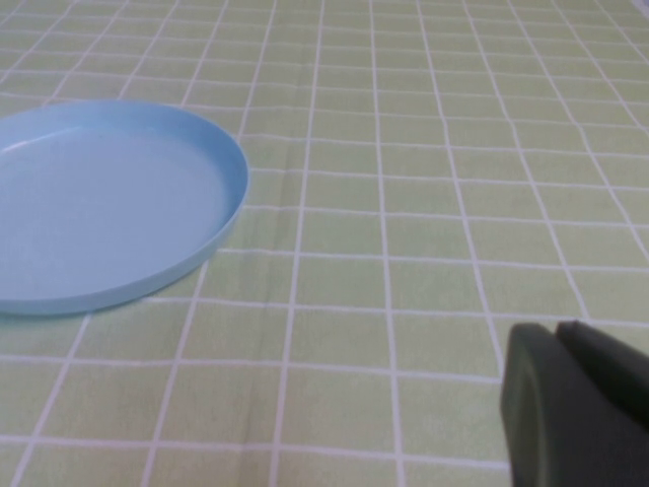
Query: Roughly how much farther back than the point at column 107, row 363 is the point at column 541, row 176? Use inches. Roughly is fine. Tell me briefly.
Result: Estimated 5 inches.
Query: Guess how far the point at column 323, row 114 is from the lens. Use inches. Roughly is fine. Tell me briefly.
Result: Depth: 18 inches.
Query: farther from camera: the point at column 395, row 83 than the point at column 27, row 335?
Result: yes
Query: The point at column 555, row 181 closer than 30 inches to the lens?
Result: yes
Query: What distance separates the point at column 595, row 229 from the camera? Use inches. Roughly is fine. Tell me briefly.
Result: Somewhere near 15 inches.
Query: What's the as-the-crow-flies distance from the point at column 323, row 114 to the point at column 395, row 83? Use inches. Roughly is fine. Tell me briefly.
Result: Around 3 inches, point to point.
